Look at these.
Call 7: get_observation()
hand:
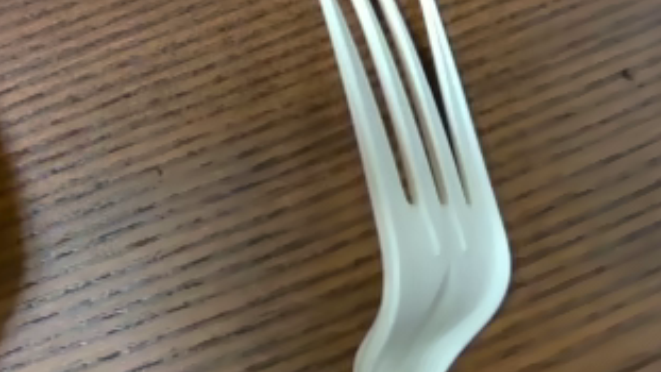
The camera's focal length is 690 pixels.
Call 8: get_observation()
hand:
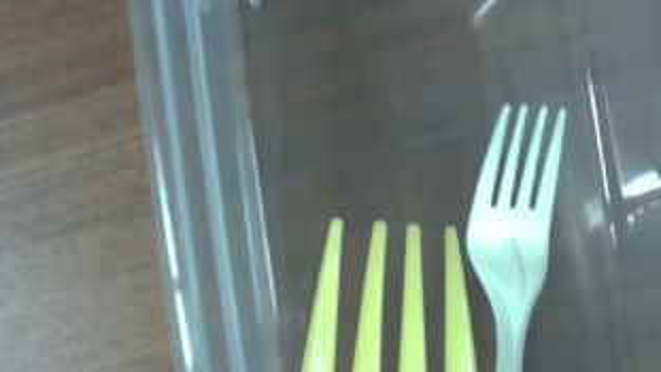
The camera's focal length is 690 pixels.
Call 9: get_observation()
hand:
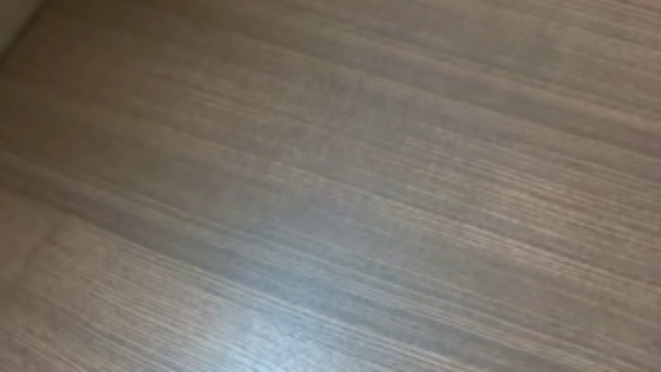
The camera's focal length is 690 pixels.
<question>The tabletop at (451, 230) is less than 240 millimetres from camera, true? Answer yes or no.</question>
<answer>no</answer>
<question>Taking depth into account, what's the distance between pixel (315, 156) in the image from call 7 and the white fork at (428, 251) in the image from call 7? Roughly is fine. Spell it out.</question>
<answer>twenty-one millimetres</answer>
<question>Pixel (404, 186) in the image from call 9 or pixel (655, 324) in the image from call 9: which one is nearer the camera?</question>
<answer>pixel (655, 324) in the image from call 9</answer>
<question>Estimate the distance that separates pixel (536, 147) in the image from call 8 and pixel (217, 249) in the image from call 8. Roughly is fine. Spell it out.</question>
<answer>one hundred seven millimetres</answer>
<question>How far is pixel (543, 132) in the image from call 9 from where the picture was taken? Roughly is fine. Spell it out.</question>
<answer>three hundred eighty-six millimetres</answer>
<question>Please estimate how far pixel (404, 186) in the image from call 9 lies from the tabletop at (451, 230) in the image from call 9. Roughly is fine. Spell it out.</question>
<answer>thirty-seven millimetres</answer>
